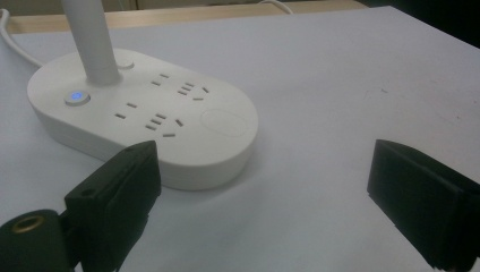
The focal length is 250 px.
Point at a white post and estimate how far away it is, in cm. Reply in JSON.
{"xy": [94, 39], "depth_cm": 16.1}
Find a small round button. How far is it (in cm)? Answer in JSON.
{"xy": [78, 99], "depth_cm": 17.0}
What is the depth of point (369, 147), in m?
0.230
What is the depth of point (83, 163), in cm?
17.2
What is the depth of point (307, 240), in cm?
16.0
